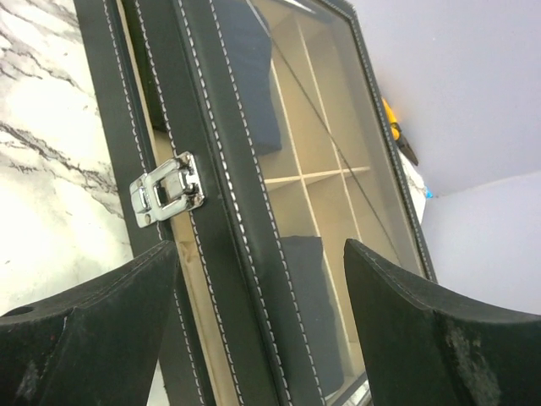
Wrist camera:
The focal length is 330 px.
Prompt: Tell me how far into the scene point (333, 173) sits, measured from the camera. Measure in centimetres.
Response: 31.1

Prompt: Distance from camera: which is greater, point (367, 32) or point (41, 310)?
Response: point (367, 32)

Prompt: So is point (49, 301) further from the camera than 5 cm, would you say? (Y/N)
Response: Y

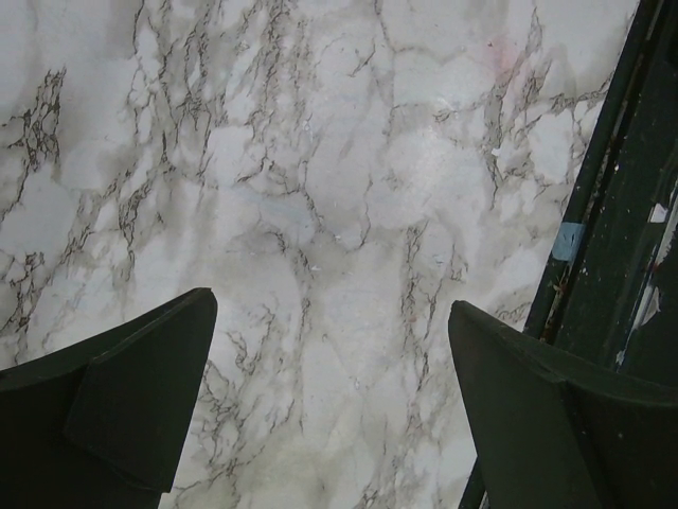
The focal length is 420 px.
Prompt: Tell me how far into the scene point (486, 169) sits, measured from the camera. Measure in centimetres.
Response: 31.8

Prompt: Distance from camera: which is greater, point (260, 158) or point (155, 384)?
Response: point (260, 158)

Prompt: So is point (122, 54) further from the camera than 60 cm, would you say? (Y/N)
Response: N

